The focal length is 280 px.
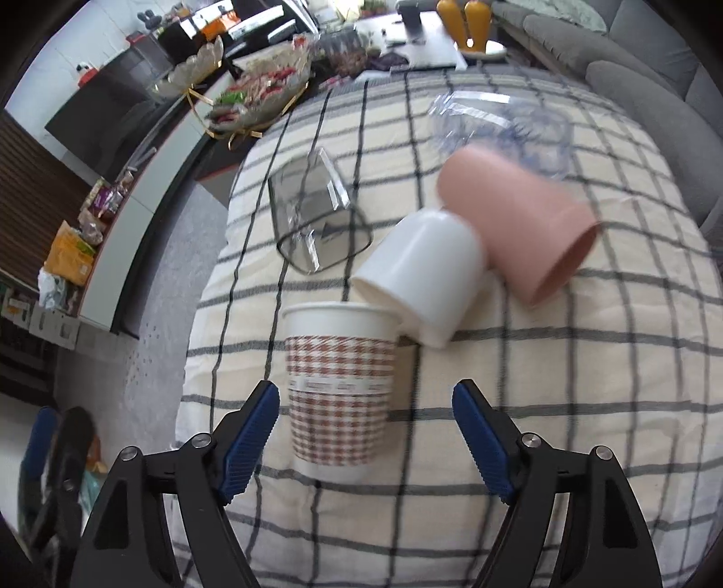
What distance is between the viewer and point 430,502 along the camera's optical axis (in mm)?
142

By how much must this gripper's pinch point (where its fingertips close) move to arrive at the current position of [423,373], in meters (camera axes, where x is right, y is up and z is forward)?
(0.036, -0.003, 0.044)

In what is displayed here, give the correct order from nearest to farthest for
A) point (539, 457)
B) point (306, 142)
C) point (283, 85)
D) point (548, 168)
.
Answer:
point (539, 457)
point (548, 168)
point (306, 142)
point (283, 85)

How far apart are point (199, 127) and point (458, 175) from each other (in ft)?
6.229

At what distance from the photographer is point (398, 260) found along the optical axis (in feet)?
0.443

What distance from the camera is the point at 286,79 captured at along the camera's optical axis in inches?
16.98

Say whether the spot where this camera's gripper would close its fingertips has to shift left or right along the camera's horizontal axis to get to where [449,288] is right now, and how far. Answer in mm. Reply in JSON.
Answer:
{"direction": "right", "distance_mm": 40}

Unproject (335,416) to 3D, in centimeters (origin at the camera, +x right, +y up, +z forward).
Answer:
(-1.4, -5.0, 12.6)

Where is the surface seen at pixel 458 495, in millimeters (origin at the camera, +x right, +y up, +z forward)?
(58, -114, 139)

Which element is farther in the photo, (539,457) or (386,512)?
(386,512)

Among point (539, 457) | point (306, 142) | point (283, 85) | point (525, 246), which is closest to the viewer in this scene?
point (539, 457)

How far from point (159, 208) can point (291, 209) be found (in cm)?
148.3

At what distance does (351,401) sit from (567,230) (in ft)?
0.444

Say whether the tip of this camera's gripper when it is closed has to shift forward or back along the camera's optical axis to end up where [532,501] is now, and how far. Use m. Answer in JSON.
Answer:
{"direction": "back", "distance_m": 0.082}

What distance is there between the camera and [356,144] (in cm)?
26.8

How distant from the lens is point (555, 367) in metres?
0.147

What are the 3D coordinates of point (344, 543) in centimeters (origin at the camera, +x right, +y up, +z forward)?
(-1.5, -16.3, 14.4)

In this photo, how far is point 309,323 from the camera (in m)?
0.133

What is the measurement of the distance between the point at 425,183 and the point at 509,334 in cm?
14.6

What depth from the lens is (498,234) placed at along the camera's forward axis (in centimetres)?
13.8

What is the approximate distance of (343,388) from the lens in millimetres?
127

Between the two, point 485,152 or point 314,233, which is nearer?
point 485,152

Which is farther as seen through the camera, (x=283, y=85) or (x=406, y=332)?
(x=283, y=85)

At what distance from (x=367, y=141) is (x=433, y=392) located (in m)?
0.260

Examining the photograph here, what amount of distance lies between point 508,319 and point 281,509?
0.213 m

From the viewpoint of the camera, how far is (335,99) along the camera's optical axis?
1.060ft

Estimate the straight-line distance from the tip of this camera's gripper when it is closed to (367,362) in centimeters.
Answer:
1.2
